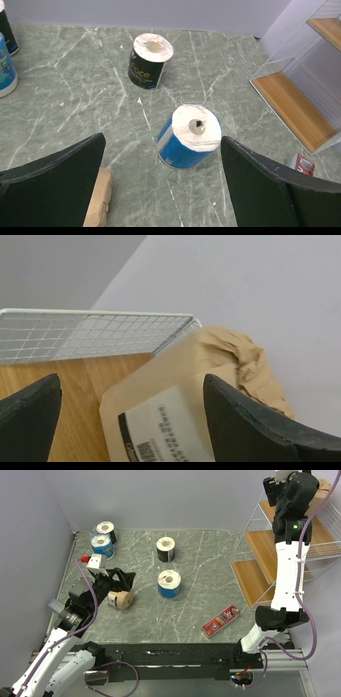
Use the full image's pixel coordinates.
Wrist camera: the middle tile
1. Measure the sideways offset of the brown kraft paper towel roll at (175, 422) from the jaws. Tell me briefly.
Looks like 0.026 metres to the right.
